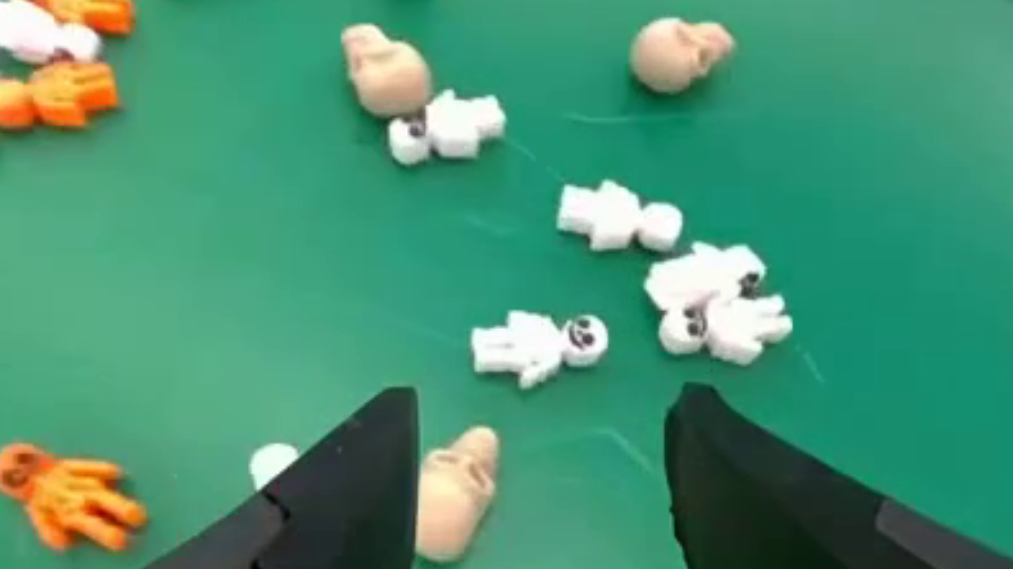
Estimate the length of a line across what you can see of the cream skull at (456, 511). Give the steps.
Physical span: about 3.1 cm
Edges: (453, 561), (461, 433)
Span in pixels = sqrt((461 - 453)^2 + (561 - 433)^2) = 128 px
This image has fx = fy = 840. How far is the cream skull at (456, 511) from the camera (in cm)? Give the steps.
Depth = focal length * physical span / span in pixels = 840 * 3.1 / 128 = 20.3 cm
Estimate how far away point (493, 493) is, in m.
0.211
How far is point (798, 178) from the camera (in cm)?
26.7
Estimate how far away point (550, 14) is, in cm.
28.7
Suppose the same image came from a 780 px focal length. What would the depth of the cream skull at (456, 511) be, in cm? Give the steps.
Depth = focal length * physical span / span in pixels = 780 * 3.1 / 128 = 18.9 cm
